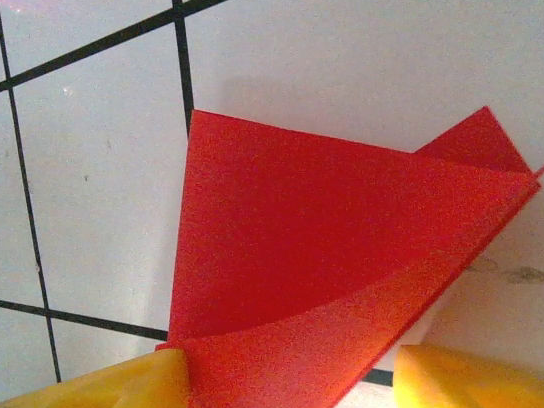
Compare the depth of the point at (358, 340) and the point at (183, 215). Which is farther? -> The point at (183, 215).
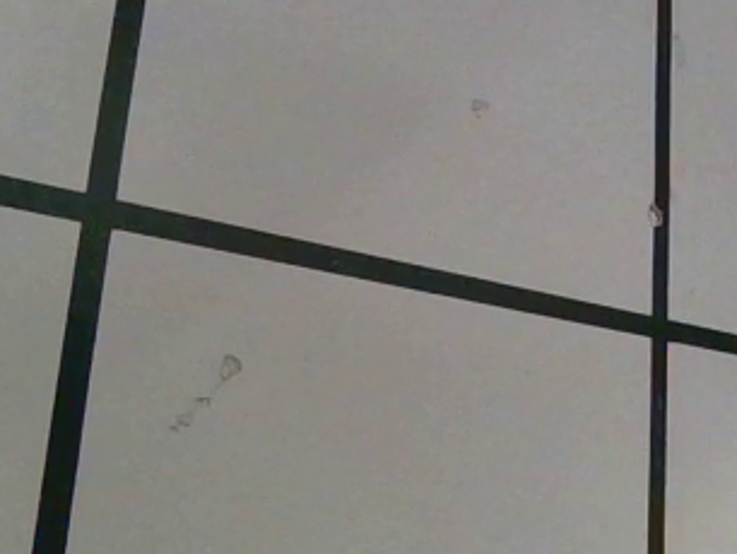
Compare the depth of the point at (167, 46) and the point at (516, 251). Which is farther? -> The point at (516, 251).
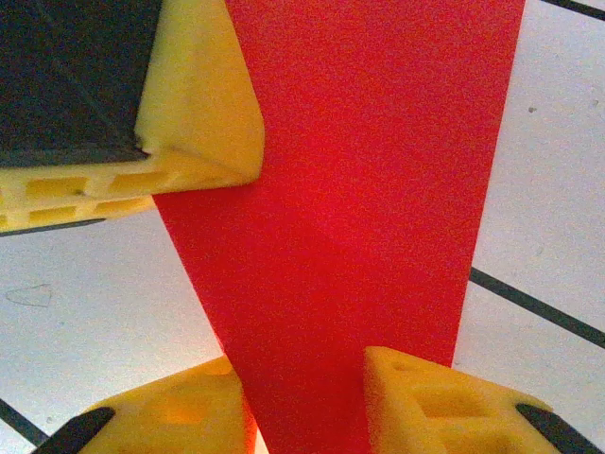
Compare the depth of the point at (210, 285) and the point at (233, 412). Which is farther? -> The point at (210, 285).
